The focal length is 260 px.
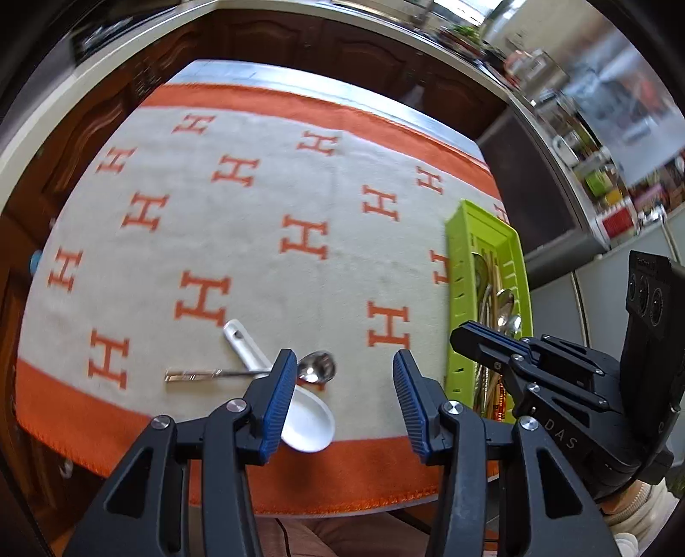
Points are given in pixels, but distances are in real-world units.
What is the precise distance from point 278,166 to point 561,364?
327 mm

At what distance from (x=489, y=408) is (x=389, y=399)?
0.13 m

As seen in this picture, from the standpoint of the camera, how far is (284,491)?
166 millimetres

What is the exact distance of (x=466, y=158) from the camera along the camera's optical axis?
0.44 m

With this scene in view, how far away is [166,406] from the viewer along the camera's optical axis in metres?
0.16

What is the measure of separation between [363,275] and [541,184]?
2.474 feet

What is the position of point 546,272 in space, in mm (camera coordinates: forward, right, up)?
(614, 616, 54)

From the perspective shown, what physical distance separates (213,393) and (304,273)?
0.436 ft

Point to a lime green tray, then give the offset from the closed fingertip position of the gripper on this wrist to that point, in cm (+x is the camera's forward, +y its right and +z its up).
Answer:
(458, 274), offset (15.0, 13.4, 5.3)

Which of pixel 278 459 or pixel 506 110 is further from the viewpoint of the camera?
pixel 506 110

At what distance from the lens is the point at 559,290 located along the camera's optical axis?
545 mm

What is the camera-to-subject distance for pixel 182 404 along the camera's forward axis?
6.57 inches

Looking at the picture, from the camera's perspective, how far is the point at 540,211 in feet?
1.99

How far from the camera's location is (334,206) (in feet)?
0.92

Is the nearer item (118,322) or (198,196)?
(118,322)

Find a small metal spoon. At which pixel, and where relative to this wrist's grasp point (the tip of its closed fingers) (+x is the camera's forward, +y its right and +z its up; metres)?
(317, 366), offset (0.084, -0.020, -0.029)

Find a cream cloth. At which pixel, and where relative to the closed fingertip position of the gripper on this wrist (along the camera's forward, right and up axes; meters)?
[256,257], offset (0.101, -0.077, 0.065)

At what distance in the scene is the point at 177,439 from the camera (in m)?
0.06

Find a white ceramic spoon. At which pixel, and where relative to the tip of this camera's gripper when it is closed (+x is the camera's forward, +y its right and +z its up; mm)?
(310,422), offset (53, -24, -66)

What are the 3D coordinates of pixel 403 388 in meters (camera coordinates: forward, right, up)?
(0.097, 0.024, -0.038)
